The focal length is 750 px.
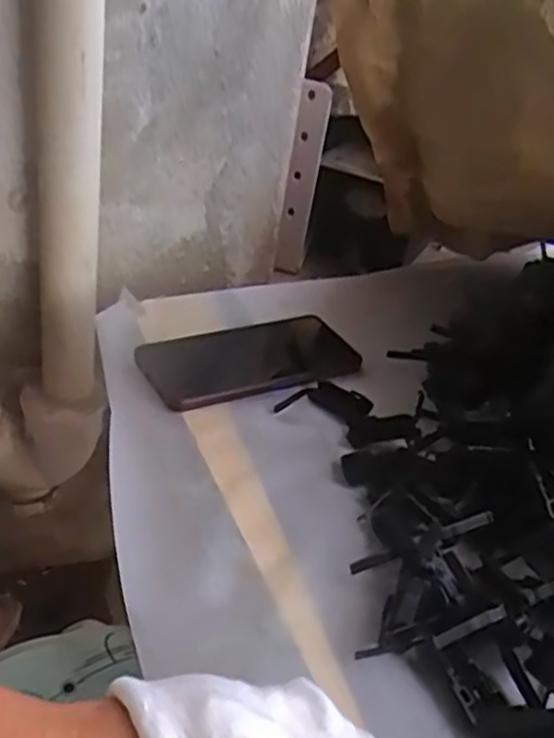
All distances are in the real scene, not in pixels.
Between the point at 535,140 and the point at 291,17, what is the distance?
274 mm

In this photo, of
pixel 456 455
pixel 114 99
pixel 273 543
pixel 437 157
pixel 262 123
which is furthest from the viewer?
pixel 262 123

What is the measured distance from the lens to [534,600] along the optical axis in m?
0.354

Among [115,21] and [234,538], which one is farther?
[115,21]

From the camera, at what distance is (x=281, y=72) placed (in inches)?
25.95

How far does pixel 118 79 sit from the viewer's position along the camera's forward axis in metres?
0.609

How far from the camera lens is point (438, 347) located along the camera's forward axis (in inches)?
24.47

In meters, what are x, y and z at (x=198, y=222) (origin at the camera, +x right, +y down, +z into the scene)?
(-0.075, -0.139, 0.721)

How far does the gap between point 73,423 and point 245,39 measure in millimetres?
373

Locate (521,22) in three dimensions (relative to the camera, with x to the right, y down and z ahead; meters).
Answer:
(0.127, -0.180, 0.399)

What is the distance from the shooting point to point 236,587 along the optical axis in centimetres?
40.2

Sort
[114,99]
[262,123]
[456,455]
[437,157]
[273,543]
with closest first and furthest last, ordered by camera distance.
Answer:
[273,543] → [456,455] → [437,157] → [114,99] → [262,123]

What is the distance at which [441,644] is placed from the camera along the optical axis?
0.346m

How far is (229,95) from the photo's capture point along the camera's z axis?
65.2 centimetres

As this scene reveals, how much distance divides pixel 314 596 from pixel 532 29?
1.042 feet

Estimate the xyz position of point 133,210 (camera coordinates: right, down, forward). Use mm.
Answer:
(-132, -145, 693)

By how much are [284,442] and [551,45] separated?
0.913 ft

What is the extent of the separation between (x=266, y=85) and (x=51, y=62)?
186 millimetres

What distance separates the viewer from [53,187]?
0.628m

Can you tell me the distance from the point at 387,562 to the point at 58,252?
1.359 ft

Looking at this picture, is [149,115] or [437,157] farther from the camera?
[149,115]

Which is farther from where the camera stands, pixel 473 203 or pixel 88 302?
pixel 88 302

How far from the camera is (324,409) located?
53.9 cm
